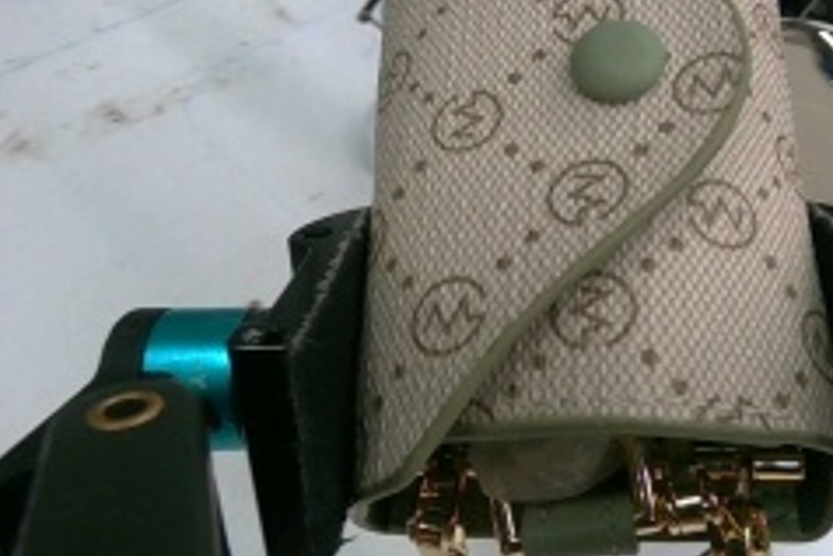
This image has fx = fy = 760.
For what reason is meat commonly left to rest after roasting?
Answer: Resting allows the juices to redistribute, so that less liquid is lost when the meat is carved.
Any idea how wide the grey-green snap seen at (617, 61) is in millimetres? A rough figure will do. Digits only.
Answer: 12
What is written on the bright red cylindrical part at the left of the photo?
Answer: The cylindrical part is teal, not red.
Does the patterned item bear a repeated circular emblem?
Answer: Yes, it does.
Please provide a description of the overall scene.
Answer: A beige patterned pouch with green trim and a round green snap is positioned close to the camera, with gold-coloured metal hardware visible beneath its lower edge. To its left are black mechanical parts, including a teal cylindrical section. A pale, slightly stained surface fills the background at the upper left.
